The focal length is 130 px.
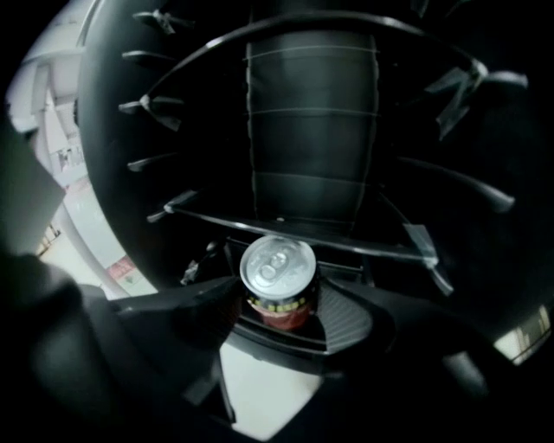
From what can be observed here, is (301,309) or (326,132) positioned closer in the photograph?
(301,309)

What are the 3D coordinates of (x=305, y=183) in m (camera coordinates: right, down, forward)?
(0.067, -0.084, 0.305)

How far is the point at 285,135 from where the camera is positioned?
267mm

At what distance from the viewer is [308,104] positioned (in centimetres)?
22.1

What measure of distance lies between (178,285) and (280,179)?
1.034 ft

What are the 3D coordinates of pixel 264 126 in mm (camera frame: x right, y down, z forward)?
(-31, -216, 269)

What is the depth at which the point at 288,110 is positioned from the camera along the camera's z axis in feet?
0.781

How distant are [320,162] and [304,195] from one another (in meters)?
0.090

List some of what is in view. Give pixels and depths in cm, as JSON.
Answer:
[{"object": "fridge", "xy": [312, 131], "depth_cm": 24.7}, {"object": "can", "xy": [279, 282], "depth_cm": 7.9}]

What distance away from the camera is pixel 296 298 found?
75 mm

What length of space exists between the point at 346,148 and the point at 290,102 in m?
0.159

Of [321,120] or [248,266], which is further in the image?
[321,120]

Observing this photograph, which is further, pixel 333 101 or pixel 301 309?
pixel 333 101

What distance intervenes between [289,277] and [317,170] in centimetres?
26.5

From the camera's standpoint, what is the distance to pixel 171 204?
0.523 feet

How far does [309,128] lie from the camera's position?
246mm

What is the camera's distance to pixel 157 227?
0.146 meters

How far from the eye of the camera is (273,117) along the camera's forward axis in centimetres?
25.3
